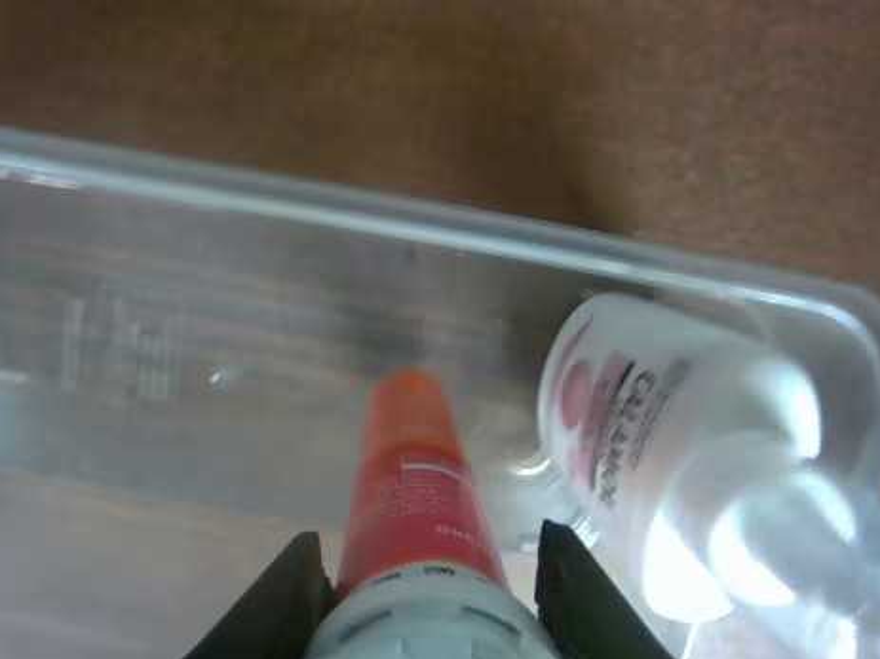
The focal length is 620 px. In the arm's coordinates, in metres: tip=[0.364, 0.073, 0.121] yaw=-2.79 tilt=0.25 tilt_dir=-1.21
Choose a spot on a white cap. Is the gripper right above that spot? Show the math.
White cap: at (424, 629)
Spot straight below the gripper: (407, 377)
Error right in the image ~ 0.002 m
Error up in the image ~ 0.007 m, after correcting for the viewing angle (in raw pixels, the point is below the landing spot)
Image right, in the arm's axes = (cos(yaw), sin(yaw)) = (cos(-2.79), sin(-2.79)) = (-0.939, -0.344)
Image up, in the arm's axes = (-sin(yaw), cos(yaw)) = (0.344, -0.939)
Move = error right * image right + error up * image up = 0.002 * (-0.939, -0.344) + 0.007 * (0.344, -0.939) = (0.001, -0.007) m
Target = tip + move = (0.364, 0.073) + (0.001, -0.007) = (0.365, 0.066) m
Distance to move = sqrt(0.001**2 + (-0.007)**2) = 0.007 m
Lined up (within 0.02 m)? 0.007 < 0.02, so yes
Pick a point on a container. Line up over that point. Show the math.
Container: at (164, 306)
Spot straight below the gripper: (407, 377)
Error right in the image ~ -0.087 m
Error up in the image ~ 0.022 m
Image right, in the arm's axes = (cos(yaw), sin(yaw)) = (cos(-2.79), sin(-2.79)) = (-0.939, -0.344)
Image up, in the arm's axes = (-sin(yaw), cos(yaw)) = (0.344, -0.939)
Move = error right * image right + error up * image up = -0.087 * (-0.939, -0.344) + 0.022 * (0.344, -0.939) = (0.089, 0.009) m
Target = tip + move = (0.364, 0.073) + (0.089, 0.009) = (0.453, 0.082) m
Distance to move = sqrt(0.089**2 + 0.009**2) = 0.089 m
Lined up already (within 0.02 m)? 0.089 >= 0.02, so no
